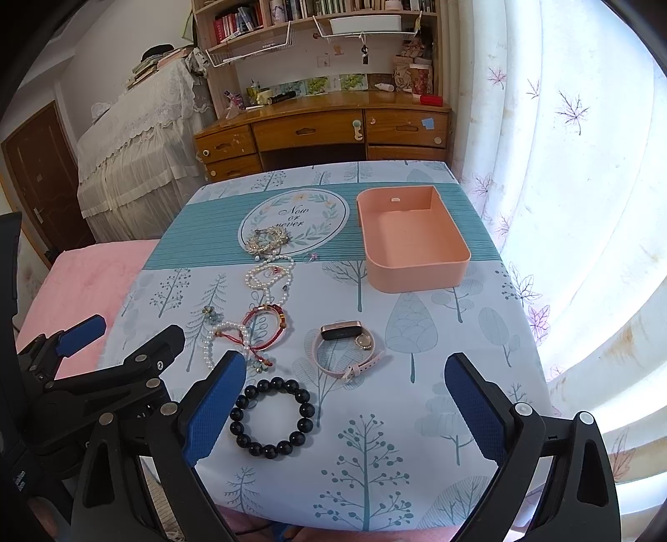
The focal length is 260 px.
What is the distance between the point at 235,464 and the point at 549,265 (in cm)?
54.1

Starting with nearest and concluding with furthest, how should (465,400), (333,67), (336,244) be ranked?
(465,400) < (336,244) < (333,67)

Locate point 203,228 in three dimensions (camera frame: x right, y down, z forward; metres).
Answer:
(-0.297, -0.124, 0.472)

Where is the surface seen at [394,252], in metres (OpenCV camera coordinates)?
(0.072, -0.050, 0.361)

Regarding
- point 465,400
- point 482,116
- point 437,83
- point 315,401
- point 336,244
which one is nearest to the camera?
point 465,400

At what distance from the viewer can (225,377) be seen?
0.091 m

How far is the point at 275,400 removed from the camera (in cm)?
24.4

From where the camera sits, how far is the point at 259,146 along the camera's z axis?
39.66 inches

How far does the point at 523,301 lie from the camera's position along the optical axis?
0.437 meters

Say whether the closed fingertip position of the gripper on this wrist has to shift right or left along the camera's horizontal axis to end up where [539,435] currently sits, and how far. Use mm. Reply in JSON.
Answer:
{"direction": "right", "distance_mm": 58}

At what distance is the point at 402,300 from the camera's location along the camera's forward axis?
309 mm

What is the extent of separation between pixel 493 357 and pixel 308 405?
0.206 m

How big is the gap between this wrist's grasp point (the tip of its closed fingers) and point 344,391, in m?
0.136

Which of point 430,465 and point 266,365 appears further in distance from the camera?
point 266,365

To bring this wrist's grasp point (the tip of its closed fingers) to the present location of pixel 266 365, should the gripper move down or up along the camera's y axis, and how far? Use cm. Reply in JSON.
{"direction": "down", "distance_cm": 4.4}

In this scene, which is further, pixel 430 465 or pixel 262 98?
pixel 262 98

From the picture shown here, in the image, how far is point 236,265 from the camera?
0.384 meters

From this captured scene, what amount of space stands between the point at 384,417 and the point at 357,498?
0.280 feet

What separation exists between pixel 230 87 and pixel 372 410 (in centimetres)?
173.1

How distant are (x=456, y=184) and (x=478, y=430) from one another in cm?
52.4

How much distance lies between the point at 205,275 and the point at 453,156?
0.912 meters

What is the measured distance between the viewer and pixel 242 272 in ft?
1.221

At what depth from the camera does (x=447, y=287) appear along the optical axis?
0.311m

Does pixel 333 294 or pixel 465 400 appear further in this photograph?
pixel 333 294

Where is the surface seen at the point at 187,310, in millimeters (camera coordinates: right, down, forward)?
(-238, 36, 336)

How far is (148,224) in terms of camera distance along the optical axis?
129.9 cm

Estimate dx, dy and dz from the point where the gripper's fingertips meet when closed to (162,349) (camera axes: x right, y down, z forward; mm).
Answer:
(-103, -1, -16)
